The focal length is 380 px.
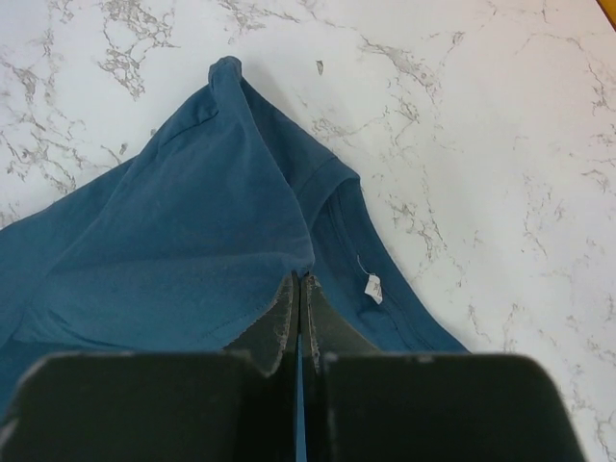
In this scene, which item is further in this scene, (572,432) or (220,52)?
(220,52)

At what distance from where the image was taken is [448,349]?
258mm

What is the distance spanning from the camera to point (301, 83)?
0.30 m

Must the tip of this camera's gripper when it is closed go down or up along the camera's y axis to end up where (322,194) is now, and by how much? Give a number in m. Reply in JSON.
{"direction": "up", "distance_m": 0.047}

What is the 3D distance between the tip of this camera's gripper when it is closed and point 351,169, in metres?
0.14

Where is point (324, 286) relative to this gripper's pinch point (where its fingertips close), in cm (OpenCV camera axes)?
(1.5, 1.7, 11.3)

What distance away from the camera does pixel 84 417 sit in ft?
0.10

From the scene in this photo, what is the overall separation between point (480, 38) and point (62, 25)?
345mm

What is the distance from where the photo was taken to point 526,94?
11.37 inches

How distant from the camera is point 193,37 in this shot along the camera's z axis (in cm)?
30.6

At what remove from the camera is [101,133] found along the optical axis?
298 millimetres

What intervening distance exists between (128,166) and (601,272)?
0.36 metres

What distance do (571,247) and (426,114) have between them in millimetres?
145

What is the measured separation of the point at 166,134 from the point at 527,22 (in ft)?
0.97

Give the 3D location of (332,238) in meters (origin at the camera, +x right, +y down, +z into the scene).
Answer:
(0.019, 0.005, 0.270)

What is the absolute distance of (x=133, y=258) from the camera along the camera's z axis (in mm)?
262

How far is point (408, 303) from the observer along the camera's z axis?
26.0 cm

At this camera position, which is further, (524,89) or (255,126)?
(524,89)

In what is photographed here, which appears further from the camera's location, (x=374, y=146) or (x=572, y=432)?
(x=374, y=146)

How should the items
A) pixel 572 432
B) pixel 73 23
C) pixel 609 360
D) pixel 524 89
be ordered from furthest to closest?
1. pixel 73 23
2. pixel 524 89
3. pixel 609 360
4. pixel 572 432

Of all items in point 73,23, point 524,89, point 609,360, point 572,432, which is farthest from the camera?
point 73,23

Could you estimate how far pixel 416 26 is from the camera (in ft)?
0.98

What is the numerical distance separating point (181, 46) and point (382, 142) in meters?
0.18

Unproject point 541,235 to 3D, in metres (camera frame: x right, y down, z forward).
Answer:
(0.173, 0.003, 0.274)

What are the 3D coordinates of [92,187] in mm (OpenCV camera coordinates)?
(-159, -33, 279)

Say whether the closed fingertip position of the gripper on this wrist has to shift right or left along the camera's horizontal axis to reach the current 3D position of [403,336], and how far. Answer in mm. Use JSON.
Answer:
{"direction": "right", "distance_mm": 69}

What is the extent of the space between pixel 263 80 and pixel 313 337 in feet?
0.85
